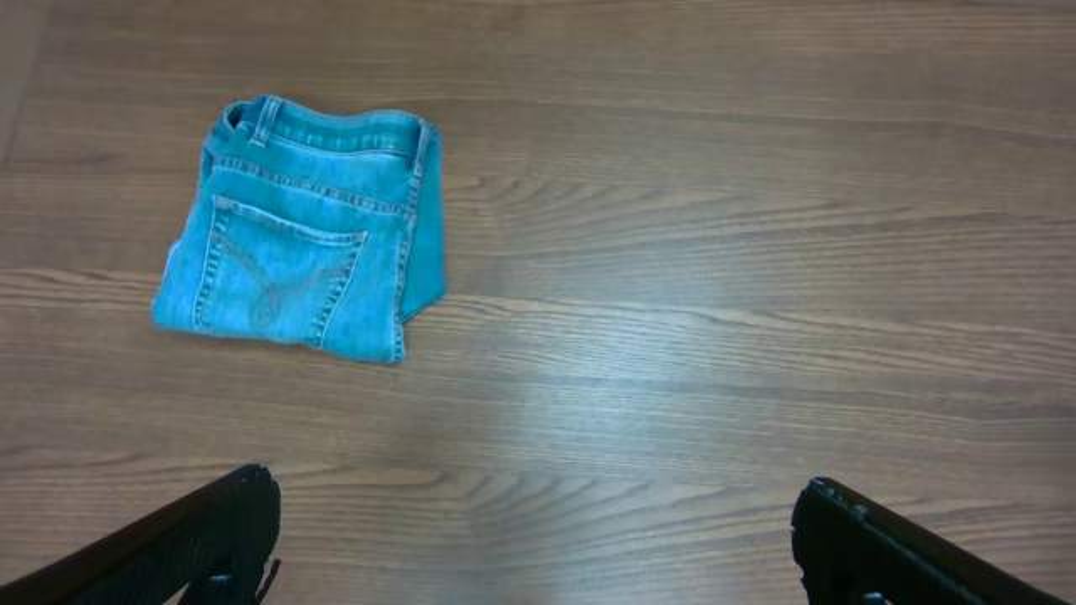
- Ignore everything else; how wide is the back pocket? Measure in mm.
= 119
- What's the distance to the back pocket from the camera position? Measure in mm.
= 480
